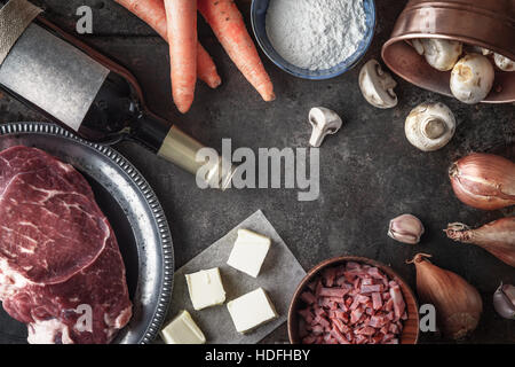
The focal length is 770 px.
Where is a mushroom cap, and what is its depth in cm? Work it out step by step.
Pixel: (472, 78)
Opposite edges: (464, 101), (481, 55)
Size in pixels = √((481 - 464)² + (101 - 55)²) = 49 px
True size ≈ 4.5 cm
Depth = focal length · true size / size in pixels = 770 · 4.5 / 49 = 70.7 cm
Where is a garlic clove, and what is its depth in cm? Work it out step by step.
Pixel: (406, 229)
Opposite edges: (389, 227), (424, 231)
Size in pixels = √((424 - 389)² + (231 - 227)²) = 35 px
True size ≈ 3.5 cm
Depth = focal length · true size / size in pixels = 770 · 3.5 / 35 = 77.0 cm
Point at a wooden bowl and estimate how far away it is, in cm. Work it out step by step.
Pixel: (339, 260)
Opposite edges: (295, 293), (417, 304)
Size in pixels = √((417 - 295)² + (304 - 293)²) = 122 px
True size ≈ 11.6 cm
Depth = focal length · true size / size in pixels = 770 · 11.6 / 122 = 73.2 cm
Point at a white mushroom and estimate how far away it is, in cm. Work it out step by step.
Pixel: (430, 126)
Opposite edges: (407, 138), (453, 115)
Size in pixels = √((453 - 407)² + (138 - 115)²) = 51 px
True size ≈ 5.0 cm
Depth = focal length · true size / size in pixels = 770 · 5.0 / 51 = 75.5 cm
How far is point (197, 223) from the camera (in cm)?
79.4
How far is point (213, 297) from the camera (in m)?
0.78
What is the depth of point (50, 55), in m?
0.70
